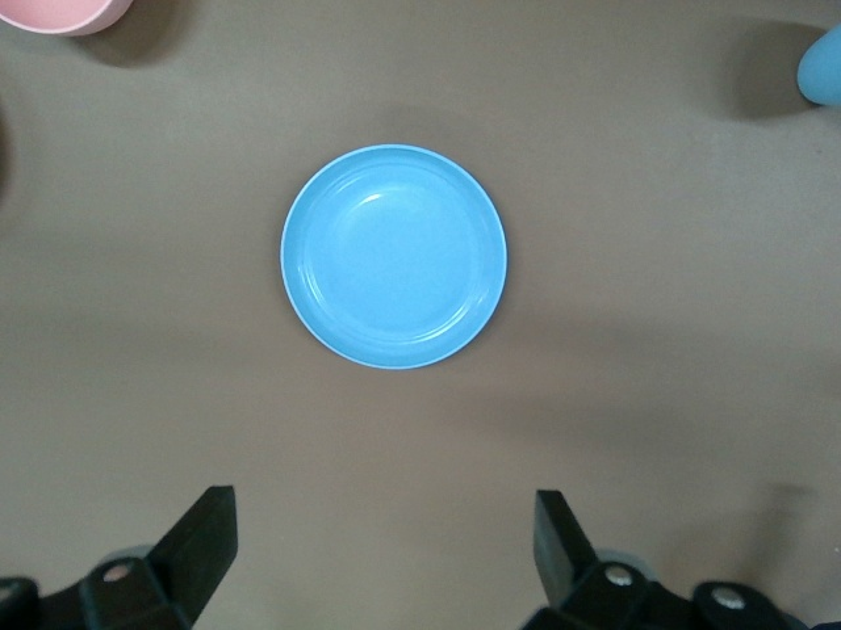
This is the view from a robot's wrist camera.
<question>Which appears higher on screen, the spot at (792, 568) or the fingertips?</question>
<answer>the fingertips</answer>
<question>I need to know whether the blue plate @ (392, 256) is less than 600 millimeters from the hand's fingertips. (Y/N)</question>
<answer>Y</answer>
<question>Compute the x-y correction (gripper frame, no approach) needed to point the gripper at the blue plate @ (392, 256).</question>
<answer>left 15 millimeters / up 79 millimeters</answer>
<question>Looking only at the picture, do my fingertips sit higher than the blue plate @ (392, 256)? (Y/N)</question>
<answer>N</answer>
